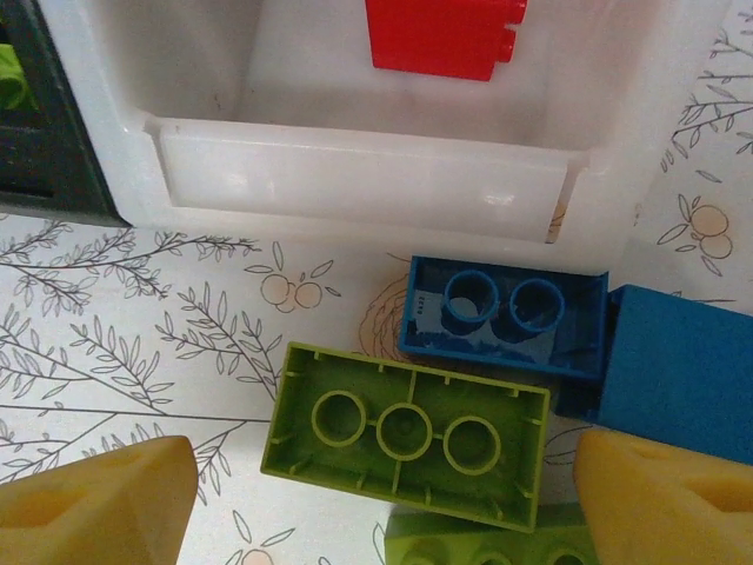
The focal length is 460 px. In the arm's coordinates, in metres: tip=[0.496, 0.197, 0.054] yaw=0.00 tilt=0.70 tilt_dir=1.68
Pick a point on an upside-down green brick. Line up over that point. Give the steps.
Upside-down green brick: pixel (406, 430)
Where the gripper would land: (390, 450)
Error right in the picture ~ 0.004 m
Error up in the picture ~ 0.004 m
Picture right, in the arm's axes = (cos(yaw), sin(yaw)) = (cos(0.00), sin(0.00)) = (1.000, 0.000)
Picture up, in the arm's axes = (-sin(yaw), cos(yaw)) = (0.000, 1.000)
Move = error right * picture right + error up * picture up = 0.004 * (1.000, 0.000) + 0.004 * (0.000, 1.000) = (0.004, 0.004) m
Target = tip + move = (0.496, 0.197) + (0.004, 0.004) = (0.500, 0.201) m
Distance to move = sqrt(0.004**2 + 0.004**2) = 0.006 m
Lined up to begin with (within 0.02 m)? 0.006 < 0.02, so yes
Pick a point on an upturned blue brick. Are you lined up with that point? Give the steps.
Upturned blue brick: pixel (506, 319)
Where the gripper would land: (390, 450)
Error right in the picture ~ 0.029 m
Error up in the picture ~ 0.030 m
Picture right, in the arm's axes = (cos(yaw), sin(yaw)) = (cos(0.00), sin(0.00)) = (1.000, 0.000)
Picture up, in the arm's axes = (-sin(yaw), cos(yaw)) = (0.000, 1.000)
Move = error right * picture right + error up * picture up = 0.029 * (1.000, 0.000) + 0.030 * (0.000, 1.000) = (0.029, 0.030) m
Target = tip + move = (0.496, 0.197) + (0.029, 0.030) = (0.525, 0.227) m
Distance to move = sqrt(0.029**2 + 0.030**2) = 0.042 m
Lined up (within 0.02 m)? 0.042 >= 0.02, so no
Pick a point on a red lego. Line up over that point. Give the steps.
Red lego: pixel (446, 37)
Where the gripper would land: (390, 450)
Error right in the picture ~ 0.019 m
Error up in the picture ~ 0.110 m
Picture right, in the arm's axes = (cos(yaw), sin(yaw)) = (cos(0.00), sin(0.00)) = (1.000, 0.000)
Picture up, in the arm's axes = (-sin(yaw), cos(yaw)) = (0.000, 1.000)
Move = error right * picture right + error up * picture up = 0.019 * (1.000, 0.000) + 0.110 * (0.000, 1.000) = (0.019, 0.110) m
Target = tip + move = (0.496, 0.197) + (0.019, 0.110) = (0.515, 0.307) m
Distance to move = sqrt(0.019**2 + 0.110**2) = 0.112 m
Lined up to begin with (within 0.02 m)? 0.112 >= 0.02, so no
